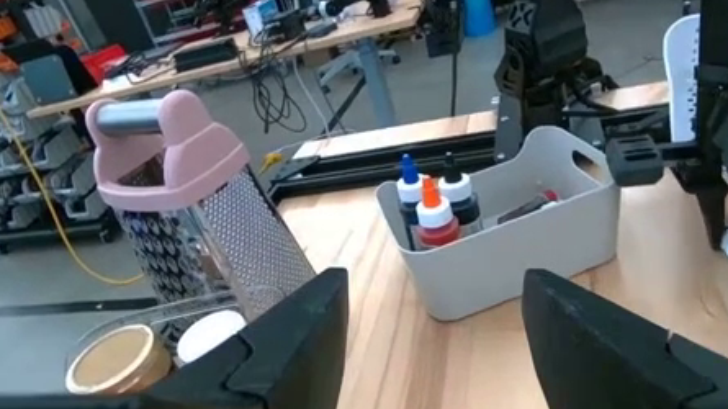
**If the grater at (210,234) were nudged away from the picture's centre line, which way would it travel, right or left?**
Left.

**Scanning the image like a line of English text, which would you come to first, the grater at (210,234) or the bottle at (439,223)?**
The grater.

